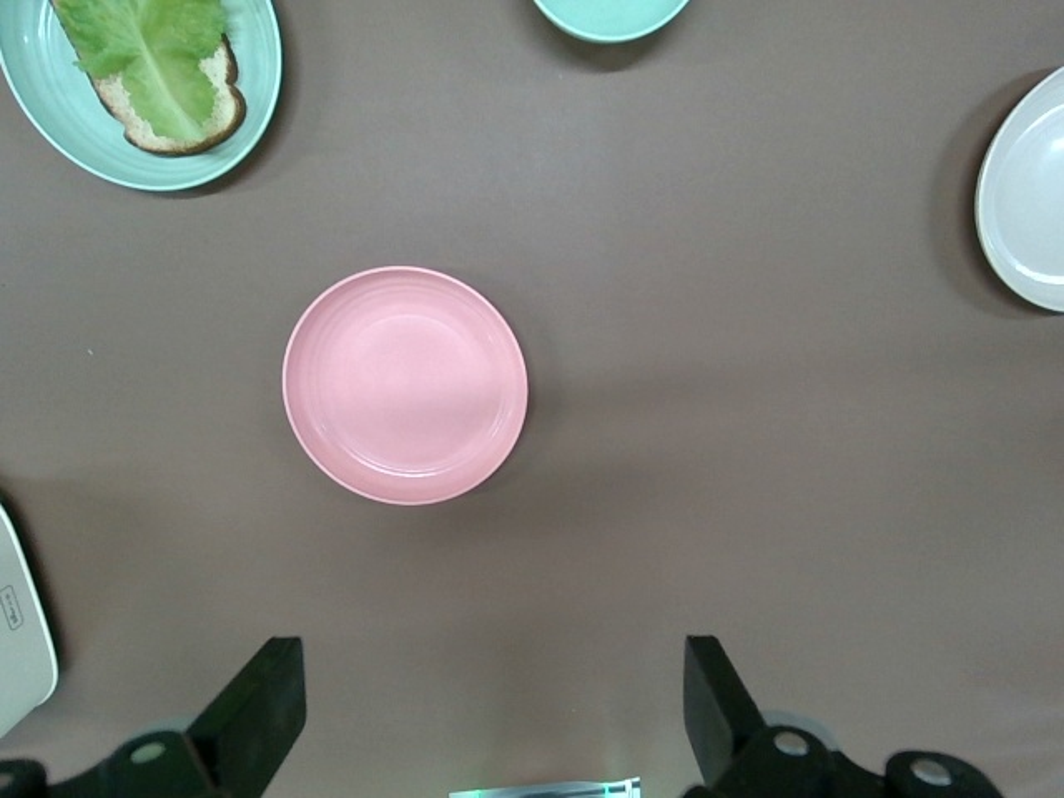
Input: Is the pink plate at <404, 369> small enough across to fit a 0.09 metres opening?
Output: No.
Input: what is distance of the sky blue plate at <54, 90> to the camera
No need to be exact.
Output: About 47 centimetres.
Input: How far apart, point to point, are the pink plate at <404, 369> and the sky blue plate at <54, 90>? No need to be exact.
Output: About 33 centimetres.
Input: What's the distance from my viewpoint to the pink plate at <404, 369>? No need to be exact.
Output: About 54 centimetres.
